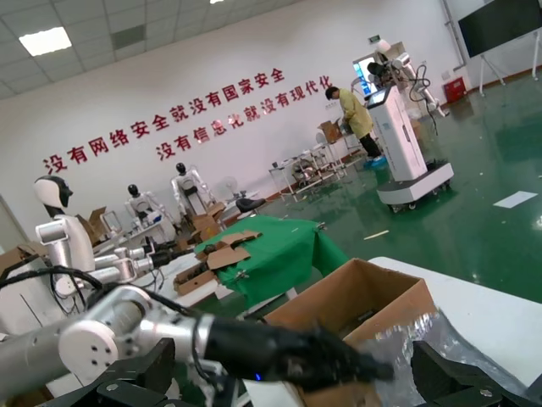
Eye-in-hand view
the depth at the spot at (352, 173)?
In this image, the depth of the spot at (352, 173) is roughly 231.4 inches.

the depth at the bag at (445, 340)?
In this image, the depth of the bag at (445, 340) is roughly 17.8 inches.

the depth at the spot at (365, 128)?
In this image, the depth of the spot at (365, 128) is roughly 206.8 inches.

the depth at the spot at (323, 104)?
In this image, the depth of the spot at (323, 104) is roughly 255.5 inches.

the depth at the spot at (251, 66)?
In this image, the depth of the spot at (251, 66) is roughly 239.9 inches.

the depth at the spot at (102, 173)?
In this image, the depth of the spot at (102, 173) is roughly 215.1 inches.

